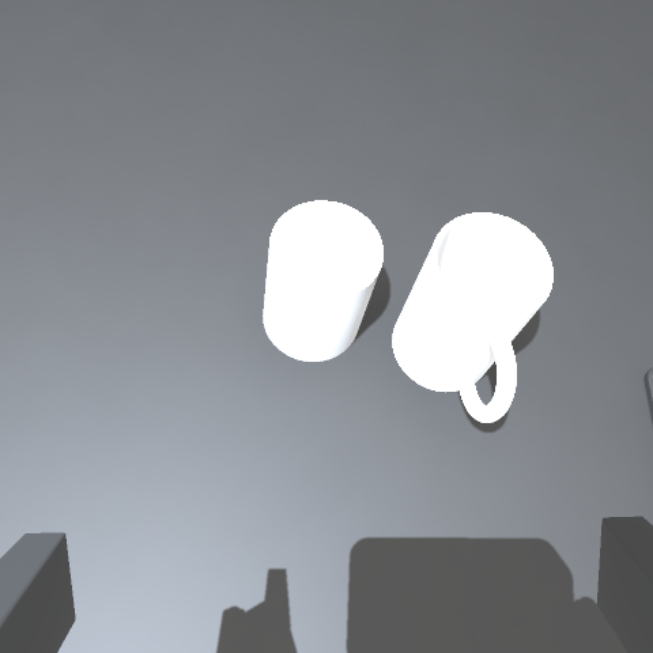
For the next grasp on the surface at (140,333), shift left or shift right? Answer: left
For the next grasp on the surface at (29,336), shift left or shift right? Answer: left
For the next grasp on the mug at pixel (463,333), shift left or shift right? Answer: right
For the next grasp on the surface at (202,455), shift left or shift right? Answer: left
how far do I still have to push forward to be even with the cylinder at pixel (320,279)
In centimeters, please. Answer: 26.5 centimeters
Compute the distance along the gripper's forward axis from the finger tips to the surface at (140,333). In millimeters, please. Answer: 322 millimeters
